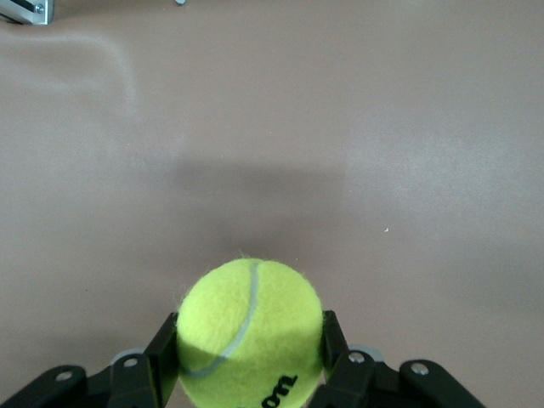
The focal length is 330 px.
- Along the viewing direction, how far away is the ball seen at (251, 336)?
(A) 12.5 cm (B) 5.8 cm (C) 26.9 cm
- A
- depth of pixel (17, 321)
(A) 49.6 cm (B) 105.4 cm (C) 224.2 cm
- A
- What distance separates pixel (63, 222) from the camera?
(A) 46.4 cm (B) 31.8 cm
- A
